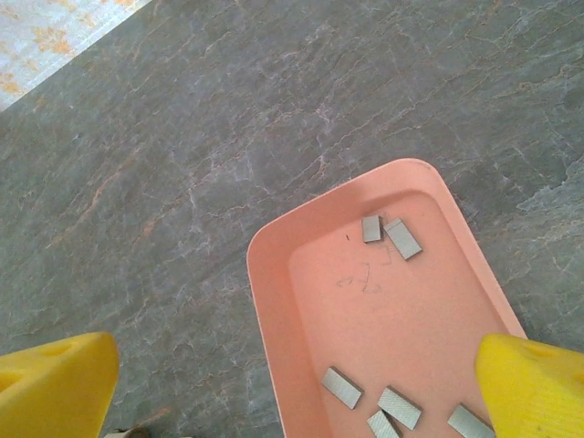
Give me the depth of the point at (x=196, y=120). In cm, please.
37.1 cm
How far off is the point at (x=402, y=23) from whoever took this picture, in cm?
28.3 cm
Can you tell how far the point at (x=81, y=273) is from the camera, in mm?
395 mm
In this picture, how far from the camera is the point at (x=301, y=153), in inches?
11.6 in
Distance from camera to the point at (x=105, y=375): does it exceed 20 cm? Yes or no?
no
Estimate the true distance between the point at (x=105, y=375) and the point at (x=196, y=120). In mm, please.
320 mm
